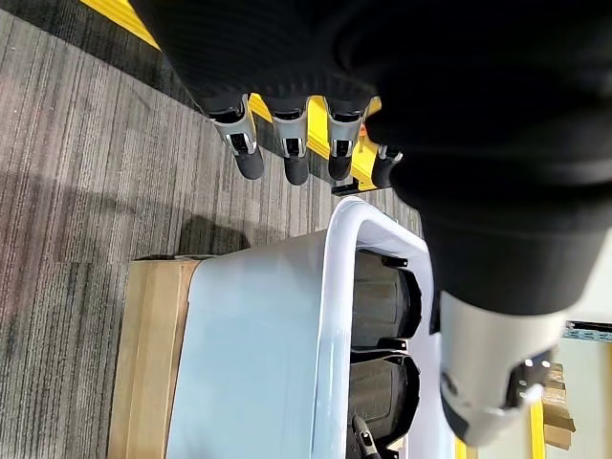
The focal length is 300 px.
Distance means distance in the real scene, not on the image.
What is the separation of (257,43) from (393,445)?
0.536 m

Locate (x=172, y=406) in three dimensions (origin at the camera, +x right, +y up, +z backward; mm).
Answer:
(-188, -213, -399)

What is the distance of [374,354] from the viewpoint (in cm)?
44.3

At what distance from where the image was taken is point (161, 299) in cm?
43.7

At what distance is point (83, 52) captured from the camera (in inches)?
19.21

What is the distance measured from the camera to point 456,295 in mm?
72

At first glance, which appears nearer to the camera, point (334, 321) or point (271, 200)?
point (334, 321)

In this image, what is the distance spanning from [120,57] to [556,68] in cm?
69.4

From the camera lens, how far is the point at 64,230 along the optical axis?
0.455 meters

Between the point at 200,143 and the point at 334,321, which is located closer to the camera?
the point at 334,321

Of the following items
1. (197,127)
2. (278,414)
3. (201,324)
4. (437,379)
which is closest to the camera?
(278,414)

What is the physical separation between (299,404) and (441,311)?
0.657 feet

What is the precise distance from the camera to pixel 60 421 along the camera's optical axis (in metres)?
0.436

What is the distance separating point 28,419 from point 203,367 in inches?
11.06

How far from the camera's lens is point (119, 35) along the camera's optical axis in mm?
532

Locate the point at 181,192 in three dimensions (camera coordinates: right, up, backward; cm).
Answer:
(-26.8, 11.0, -60.5)

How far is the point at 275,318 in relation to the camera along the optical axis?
0.930 feet

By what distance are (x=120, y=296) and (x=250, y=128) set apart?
49.3 cm

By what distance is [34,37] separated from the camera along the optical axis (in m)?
0.437

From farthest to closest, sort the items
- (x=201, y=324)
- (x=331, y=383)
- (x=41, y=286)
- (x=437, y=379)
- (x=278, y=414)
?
(x=437, y=379)
(x=41, y=286)
(x=201, y=324)
(x=278, y=414)
(x=331, y=383)

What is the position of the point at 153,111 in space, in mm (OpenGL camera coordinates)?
(-307, 260, -574)

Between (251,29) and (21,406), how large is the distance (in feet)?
1.901
